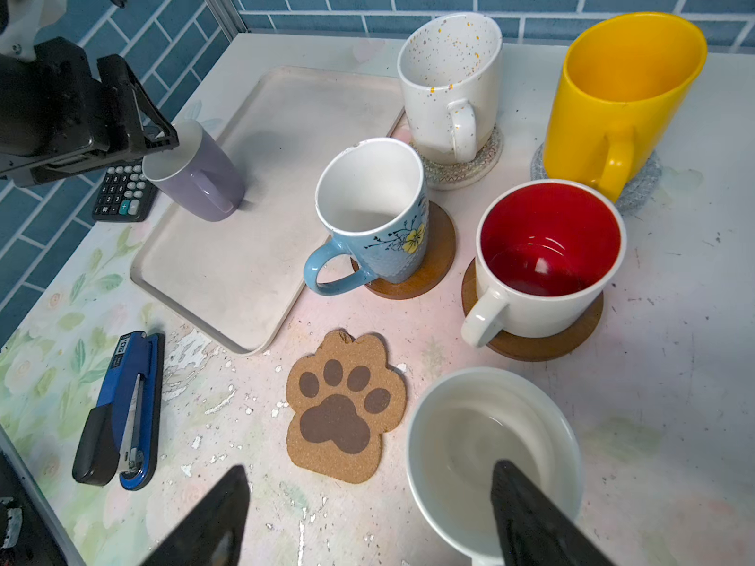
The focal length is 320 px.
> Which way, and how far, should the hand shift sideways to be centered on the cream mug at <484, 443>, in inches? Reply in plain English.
The off-center distance of the cream mug at <484, 443> from the gripper centerline is 4 inches to the right.
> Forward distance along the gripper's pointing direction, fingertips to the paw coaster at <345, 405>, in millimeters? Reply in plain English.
Only counting the approach direction, the paw coaster at <345, 405> is forward of the fingertip plane by 159 millimeters.
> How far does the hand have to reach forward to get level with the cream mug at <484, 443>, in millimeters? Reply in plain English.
Only counting the approach direction, the cream mug at <484, 443> is forward of the fingertip plane by 109 millimeters.
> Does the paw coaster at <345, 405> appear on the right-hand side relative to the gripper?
no
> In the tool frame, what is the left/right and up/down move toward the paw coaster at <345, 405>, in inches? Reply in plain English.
The in-plane displacement from the gripper axis to the paw coaster at <345, 405> amounts to 1 inch to the left and 5 inches down.
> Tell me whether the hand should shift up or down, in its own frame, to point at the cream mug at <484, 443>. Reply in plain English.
In the gripper's own frame, the vertical direction toward the cream mug at <484, 443> is down.
